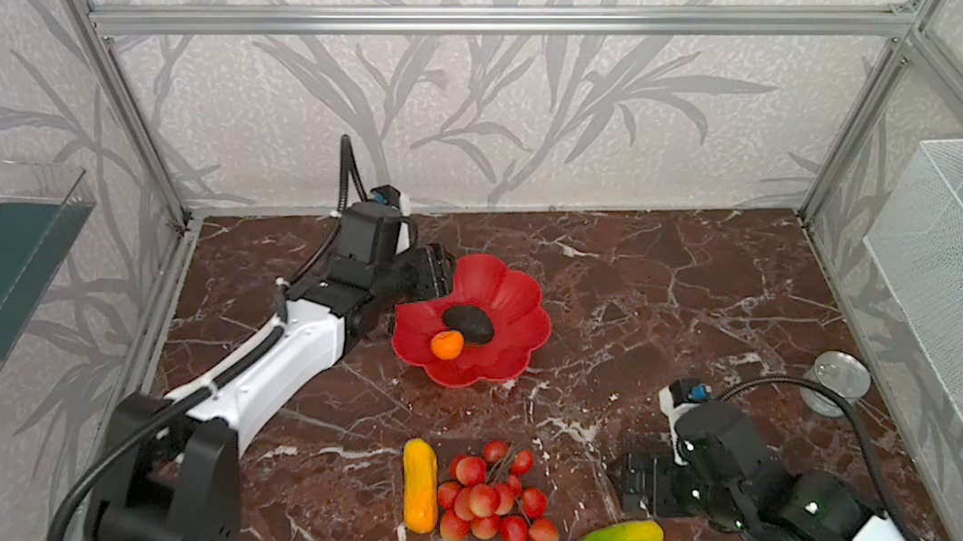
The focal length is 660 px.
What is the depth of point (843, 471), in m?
0.927
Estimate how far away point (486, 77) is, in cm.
106.7
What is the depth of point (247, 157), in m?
1.178
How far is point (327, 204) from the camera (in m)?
1.269
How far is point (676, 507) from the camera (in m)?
0.713
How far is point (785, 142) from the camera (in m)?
1.172
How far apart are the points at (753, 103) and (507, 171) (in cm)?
43.2
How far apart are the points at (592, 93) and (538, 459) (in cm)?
59.2
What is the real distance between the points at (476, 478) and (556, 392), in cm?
21.2
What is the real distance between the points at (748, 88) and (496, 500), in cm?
77.3
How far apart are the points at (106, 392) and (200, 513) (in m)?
0.702
